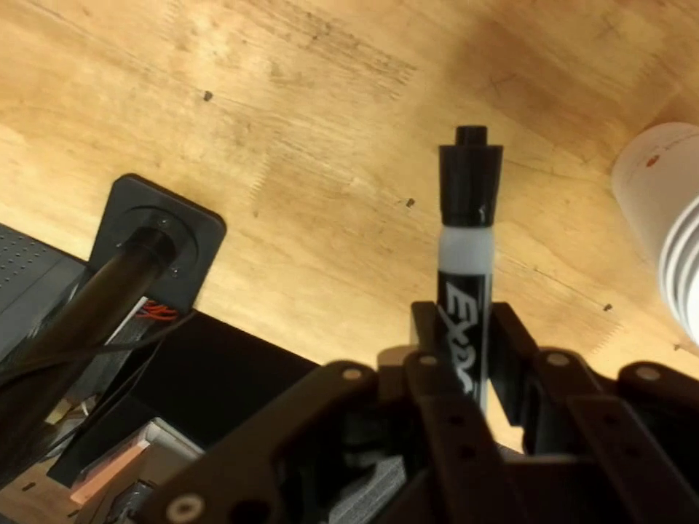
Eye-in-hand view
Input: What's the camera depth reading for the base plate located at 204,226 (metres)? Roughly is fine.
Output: about 0.35 m
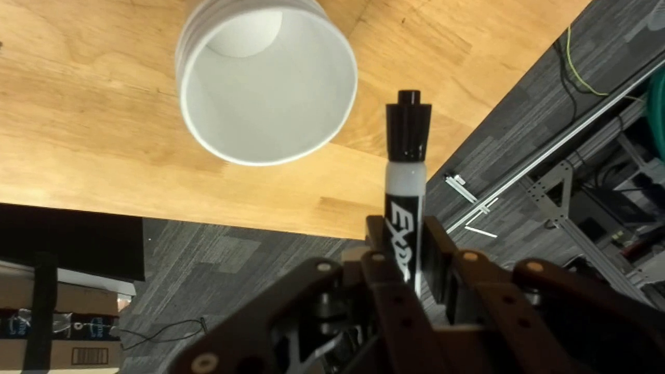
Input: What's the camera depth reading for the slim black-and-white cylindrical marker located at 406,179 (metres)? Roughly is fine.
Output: about 0.16 m
